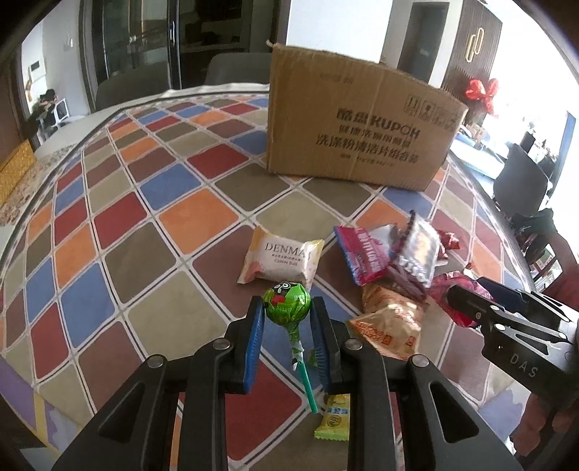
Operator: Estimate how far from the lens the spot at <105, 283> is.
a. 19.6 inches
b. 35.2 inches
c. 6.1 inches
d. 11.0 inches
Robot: c
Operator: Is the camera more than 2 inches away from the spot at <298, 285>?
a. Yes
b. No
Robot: a
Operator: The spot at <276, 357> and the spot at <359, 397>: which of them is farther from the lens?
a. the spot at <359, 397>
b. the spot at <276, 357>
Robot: b
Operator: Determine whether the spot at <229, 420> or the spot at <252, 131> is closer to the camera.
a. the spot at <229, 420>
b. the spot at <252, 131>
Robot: a
